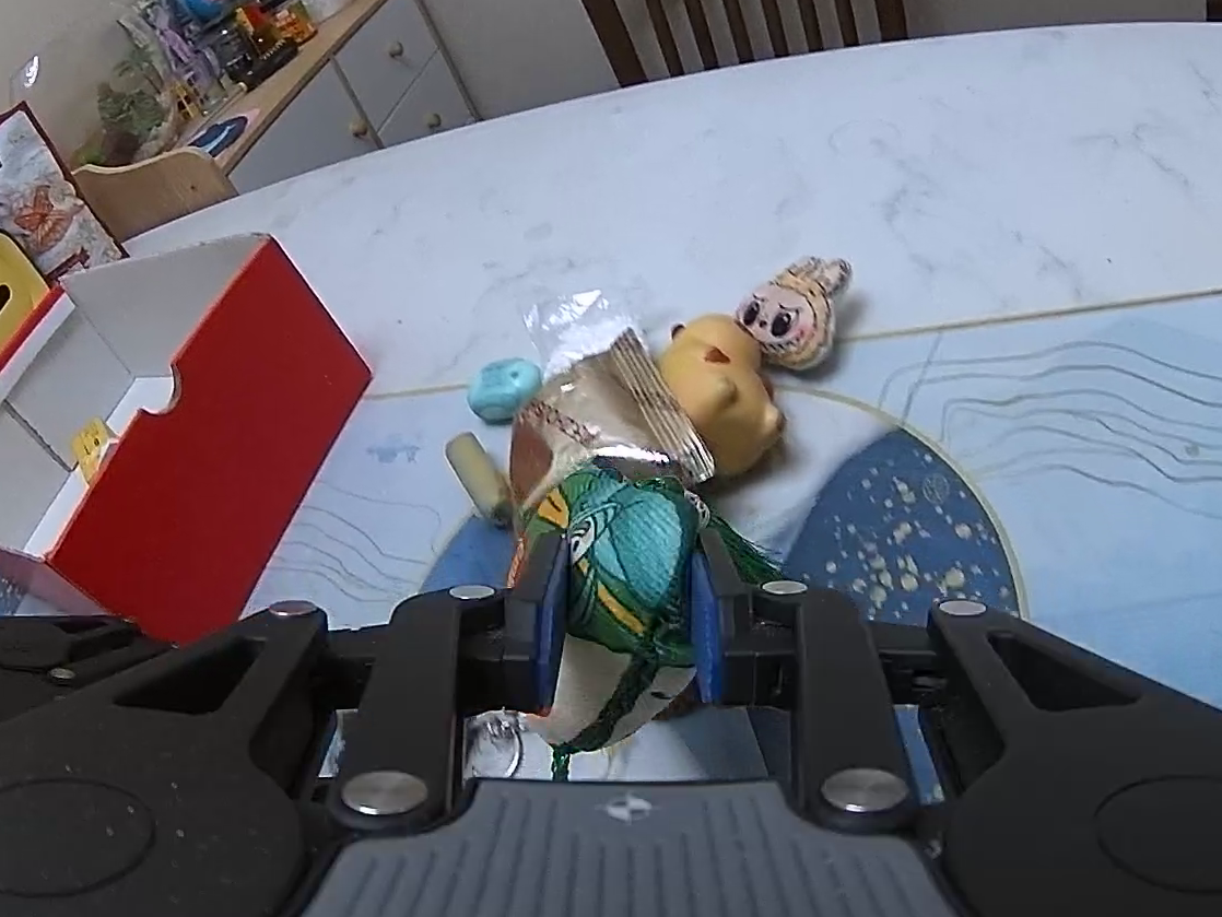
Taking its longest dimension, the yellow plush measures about 6.2 centimeters.
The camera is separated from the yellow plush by 31.2 centimeters.
